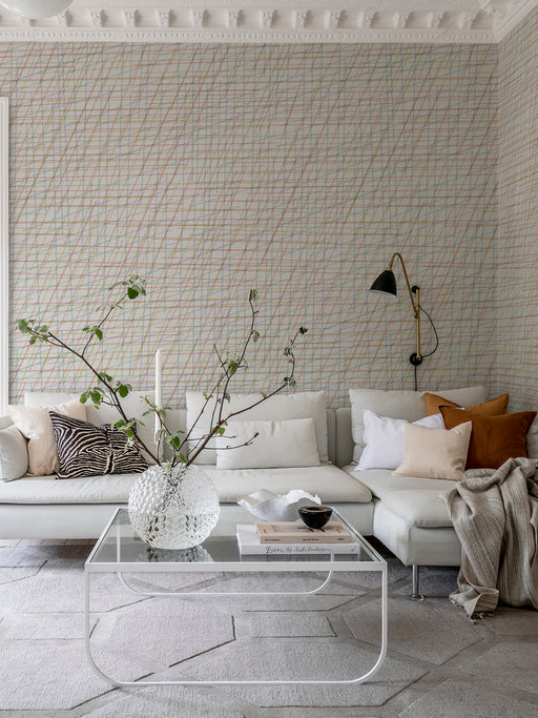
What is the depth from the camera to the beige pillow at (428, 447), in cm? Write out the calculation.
Opposite edges: (393, 471), (464, 471)
True size parallel to the image plane ≈ 34.0 cm
Size in pixels = 464 − 393 = 71 px
Focal length ≈ 670 px
Depth = focal length × true size / size in pixels = 670 × 34.0 / 71 = 320.8 cm
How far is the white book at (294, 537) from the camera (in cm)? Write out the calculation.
Opposite edges: (236, 539), (358, 539)
True size parallel to the image plane ≈ 37.2 cm
Size in pixels = 358 − 236 = 122 px
Depth = focal length × true size / size in pixels = 670 × 37.2 / 122 = 204.3 cm
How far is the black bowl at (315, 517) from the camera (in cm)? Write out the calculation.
Opposite edges: (298, 512), (332, 512)
True size parallel to the image plane ≈ 11.3 cm
Size in pixels = 332 − 298 = 34 px
Depth = focal length × true size / size in pixels = 670 × 11.3 / 34 = 222.7 cm
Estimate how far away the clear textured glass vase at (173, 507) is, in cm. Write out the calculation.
Opposite edges: (127, 507), (219, 507)
True size parallel to the image plane ≈ 28.8 cm
Size in pixels = 219 − 127 = 92 px
Depth = focal length × true size / size in pixels = 670 × 28.8 / 92 = 209.7 cm
